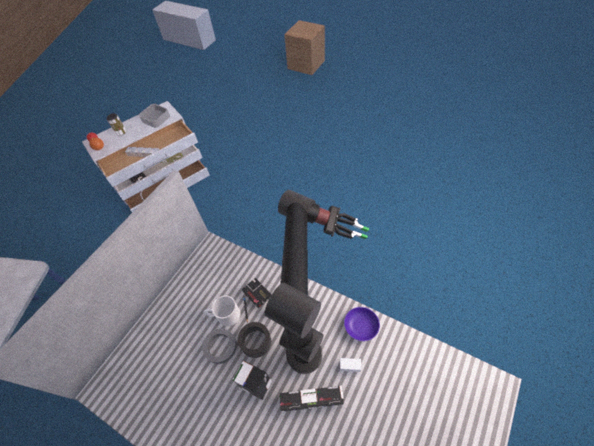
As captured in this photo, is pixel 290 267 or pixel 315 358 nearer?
pixel 290 267

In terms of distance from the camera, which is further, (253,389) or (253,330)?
(253,330)

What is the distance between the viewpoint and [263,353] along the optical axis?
1134 mm

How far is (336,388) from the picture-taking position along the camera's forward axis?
41.08 inches

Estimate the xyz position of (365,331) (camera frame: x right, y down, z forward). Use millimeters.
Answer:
(228, 363, 1169)

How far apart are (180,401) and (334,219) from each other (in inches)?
29.98

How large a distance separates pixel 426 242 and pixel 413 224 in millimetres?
142

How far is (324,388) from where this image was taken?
104.5 cm

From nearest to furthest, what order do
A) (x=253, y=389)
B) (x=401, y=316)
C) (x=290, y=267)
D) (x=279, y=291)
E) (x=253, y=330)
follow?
(x=279, y=291) < (x=290, y=267) < (x=253, y=389) < (x=253, y=330) < (x=401, y=316)

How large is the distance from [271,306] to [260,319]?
49.0 cm

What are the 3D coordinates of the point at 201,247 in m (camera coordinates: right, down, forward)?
(-0.386, 0.101, 1.410)

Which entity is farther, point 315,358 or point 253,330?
point 253,330

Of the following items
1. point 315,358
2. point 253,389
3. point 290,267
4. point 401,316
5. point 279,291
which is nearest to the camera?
point 279,291

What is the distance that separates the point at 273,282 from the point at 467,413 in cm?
72.9

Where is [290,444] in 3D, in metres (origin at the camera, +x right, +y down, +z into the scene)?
(-0.018, 0.639, 0.998)

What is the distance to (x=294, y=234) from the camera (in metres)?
0.988

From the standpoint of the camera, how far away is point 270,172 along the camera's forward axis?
249.8cm

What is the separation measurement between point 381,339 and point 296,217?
496mm

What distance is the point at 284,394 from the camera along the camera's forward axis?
1042 mm

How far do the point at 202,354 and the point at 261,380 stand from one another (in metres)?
0.281

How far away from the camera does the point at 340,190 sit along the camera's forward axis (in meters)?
2.358

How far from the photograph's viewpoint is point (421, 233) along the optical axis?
6.963 ft

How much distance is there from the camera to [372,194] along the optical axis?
231.9cm
